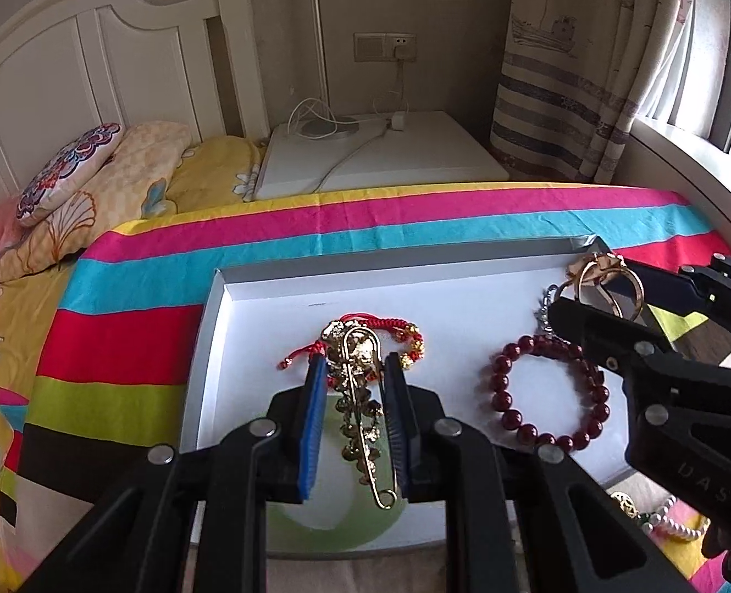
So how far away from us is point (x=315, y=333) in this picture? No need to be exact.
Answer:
Roughly 0.21 m.
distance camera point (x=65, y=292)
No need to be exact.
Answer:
I'd say 0.22 m.
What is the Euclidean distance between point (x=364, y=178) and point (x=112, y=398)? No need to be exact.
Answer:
Close to 0.56 m.
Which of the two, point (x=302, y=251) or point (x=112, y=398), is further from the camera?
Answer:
The more distant is point (x=302, y=251).
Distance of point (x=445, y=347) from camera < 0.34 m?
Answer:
Yes.
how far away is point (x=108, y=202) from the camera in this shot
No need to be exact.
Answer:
That's 0.52 m.
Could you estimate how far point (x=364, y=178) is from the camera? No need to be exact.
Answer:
Its depth is about 0.62 m.
